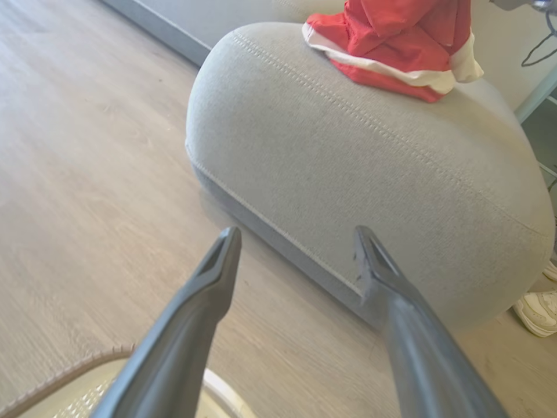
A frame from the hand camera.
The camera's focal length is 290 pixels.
(1) The grey seat near (371, 175) — depth? [centimetres]
Solution: Around 34.6 cm.
(2) Is the point at (431, 338) further back in the scene than the point at (507, 158)?
Solution: No.
(3) Let me know the depth of the point at (167, 200). [centimetres]
Solution: Around 58.5 cm.
(4) From the camera's point of view, is the point at (236, 184) more than 30 cm away?
Solution: Yes.
(5) How far back from the lens is the point at (347, 309)? [centimetres]
Solution: Around 55.0 cm.
(6) I'd like the distance from the camera to the point at (308, 238). [centimetres]
Solution: Around 44.1 cm.
(7) Estimate how far from the lens the point at (459, 316) is. [centimetres]
Solution: Around 36.7 cm.
